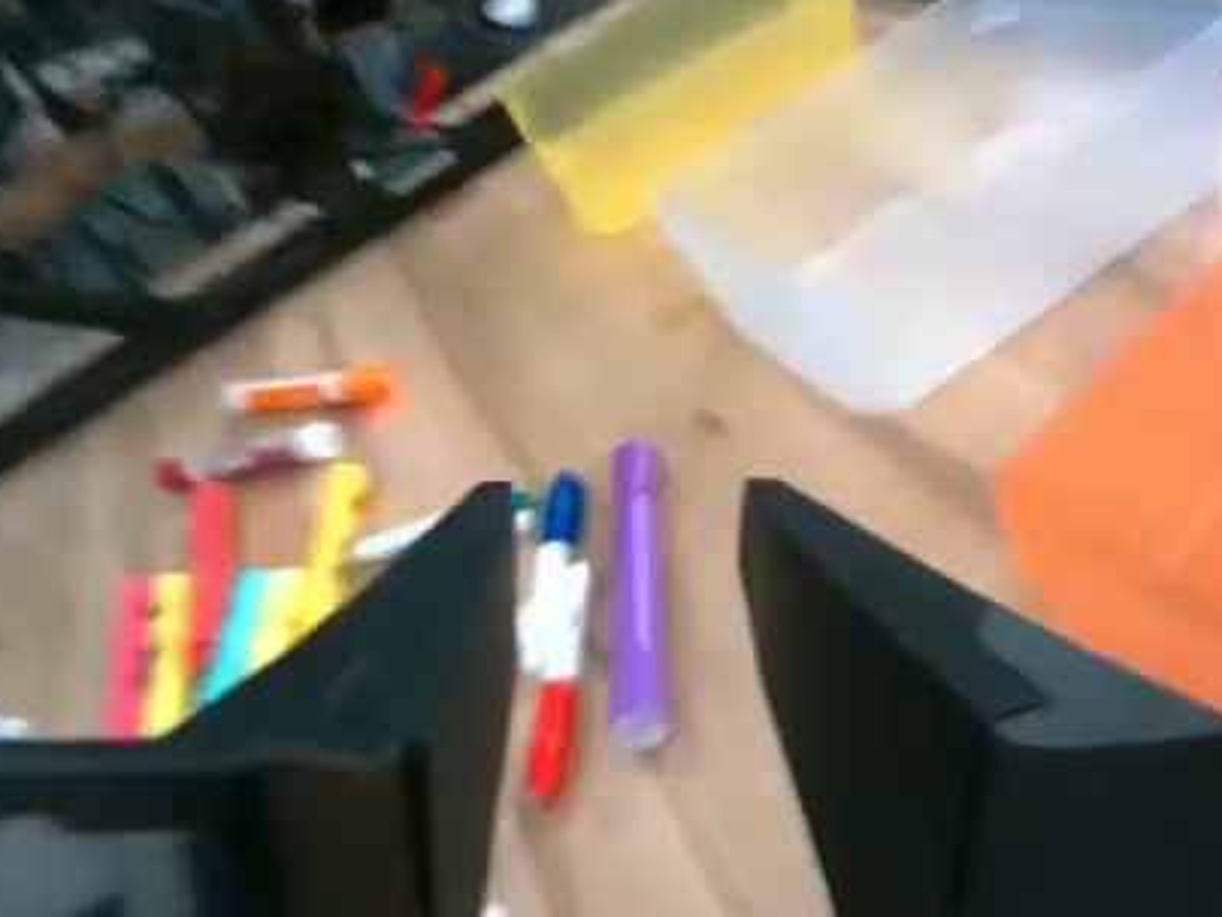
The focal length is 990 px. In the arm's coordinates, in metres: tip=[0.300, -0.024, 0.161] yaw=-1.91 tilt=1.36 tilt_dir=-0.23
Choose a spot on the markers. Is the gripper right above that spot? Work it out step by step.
Markers: pixel (639, 585)
Spot straight below the gripper: below the picture
Offset right in the picture ≈ -0.060 m
Offset up in the picture ≈ 0.149 m
Picture right, in the arm's axes = (cos(yaw), sin(yaw)) = (cos(-1.91), sin(-1.91)) = (-0.333, -0.943)
Picture up, in the arm's axes = (-sin(yaw), cos(yaw)) = (0.943, -0.333)
Move = offset right × picture right + offset up × picture up = -0.060 × (-0.333, -0.943) + 0.149 × (0.943, -0.333) = (0.160, 0.007) m
Target = tip + move = (0.300, -0.024) + (0.160, 0.007) = (0.460, -0.017) m
Distance to move = √(0.160² + 0.007²) = 0.160 m
Lined up (within 0.02 m)? 0.160 ≥ 0.02, so no
